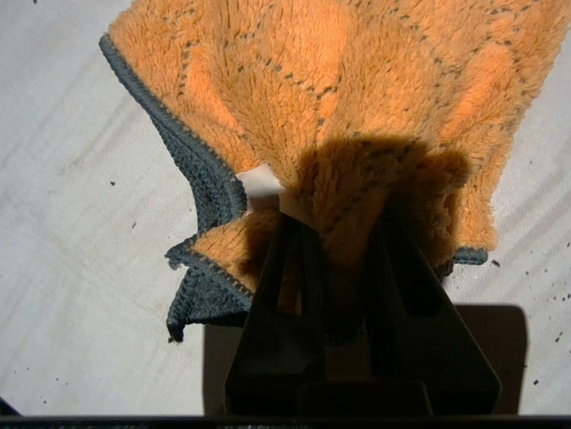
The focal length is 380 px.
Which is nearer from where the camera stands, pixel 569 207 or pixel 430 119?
pixel 430 119

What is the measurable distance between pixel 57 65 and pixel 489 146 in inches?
6.39

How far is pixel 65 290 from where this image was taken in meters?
0.160

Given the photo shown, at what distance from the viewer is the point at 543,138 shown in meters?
0.134

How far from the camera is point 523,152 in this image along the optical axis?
0.136 meters

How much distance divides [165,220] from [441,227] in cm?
10.5

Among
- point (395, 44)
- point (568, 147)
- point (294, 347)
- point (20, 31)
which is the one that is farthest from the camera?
point (20, 31)

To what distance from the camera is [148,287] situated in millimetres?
159

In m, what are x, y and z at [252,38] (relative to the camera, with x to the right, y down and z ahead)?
(-0.010, -0.051, 0.112)

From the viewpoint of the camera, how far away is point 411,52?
0.104 meters

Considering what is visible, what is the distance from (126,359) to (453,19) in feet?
0.550

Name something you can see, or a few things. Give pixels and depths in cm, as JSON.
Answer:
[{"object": "tabletop", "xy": [16, 148], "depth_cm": 16.2}, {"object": "cloth", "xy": [344, 90], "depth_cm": 10.8}]

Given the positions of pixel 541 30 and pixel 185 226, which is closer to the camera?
pixel 541 30

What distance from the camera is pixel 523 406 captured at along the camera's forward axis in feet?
0.451

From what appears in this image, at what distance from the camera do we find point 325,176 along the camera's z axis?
0.106 metres

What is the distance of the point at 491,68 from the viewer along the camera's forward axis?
105mm

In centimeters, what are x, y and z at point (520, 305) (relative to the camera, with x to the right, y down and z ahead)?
(8.7, 3.4, 13.7)

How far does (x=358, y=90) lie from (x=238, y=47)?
3.8 centimetres
